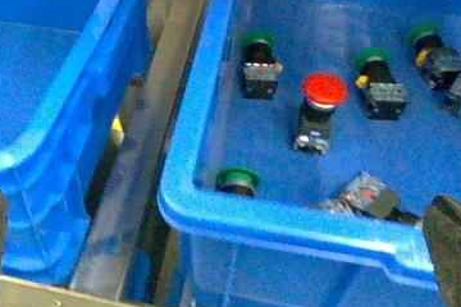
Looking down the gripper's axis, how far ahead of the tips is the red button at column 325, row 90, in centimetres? 34.4 centimetres
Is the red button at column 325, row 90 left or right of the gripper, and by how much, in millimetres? Right: 145 millimetres
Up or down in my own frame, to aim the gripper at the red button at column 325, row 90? Down
